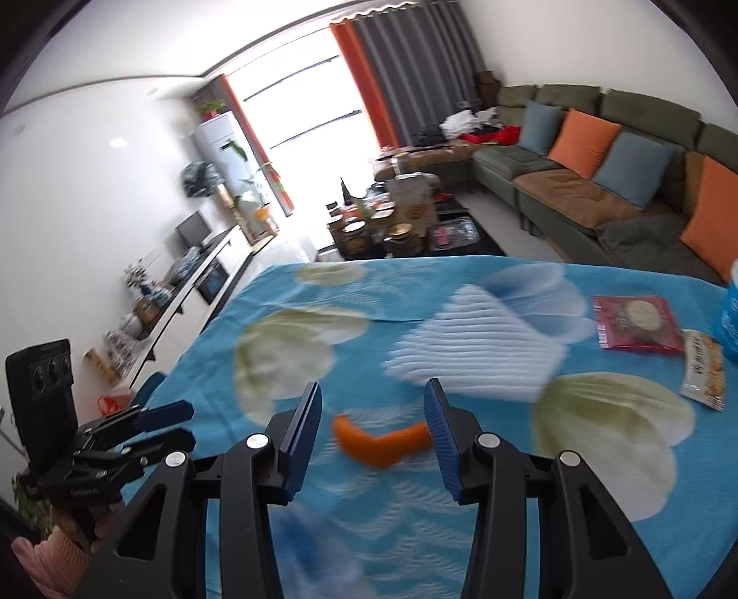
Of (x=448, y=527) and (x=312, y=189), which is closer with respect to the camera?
(x=448, y=527)

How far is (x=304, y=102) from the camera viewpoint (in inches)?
109.04

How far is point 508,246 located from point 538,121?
3.257 ft

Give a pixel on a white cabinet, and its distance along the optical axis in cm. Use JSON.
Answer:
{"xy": [185, 314], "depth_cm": 174.3}

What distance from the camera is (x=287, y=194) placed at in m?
3.28

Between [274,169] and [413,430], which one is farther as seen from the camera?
[274,169]

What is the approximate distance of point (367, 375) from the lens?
0.22m

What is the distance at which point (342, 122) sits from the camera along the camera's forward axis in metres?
2.98

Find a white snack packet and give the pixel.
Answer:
(704, 376)

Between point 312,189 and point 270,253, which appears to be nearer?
point 270,253

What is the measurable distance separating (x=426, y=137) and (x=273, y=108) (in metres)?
2.12

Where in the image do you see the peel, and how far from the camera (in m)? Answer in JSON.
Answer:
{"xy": [383, 445], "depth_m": 0.159}

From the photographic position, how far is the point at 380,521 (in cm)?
13.6

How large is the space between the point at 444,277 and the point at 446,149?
7.228 ft

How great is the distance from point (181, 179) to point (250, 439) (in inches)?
130.07

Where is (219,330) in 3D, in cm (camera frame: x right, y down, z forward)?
(-21.4, 1.7, 35.9)

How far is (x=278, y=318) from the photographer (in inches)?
12.87

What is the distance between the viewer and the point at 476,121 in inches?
80.83

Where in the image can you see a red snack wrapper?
(637, 323)

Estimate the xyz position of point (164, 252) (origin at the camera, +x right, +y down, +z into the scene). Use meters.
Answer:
(-1.837, -0.592, 1.980)

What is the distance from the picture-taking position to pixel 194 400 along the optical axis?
268 millimetres
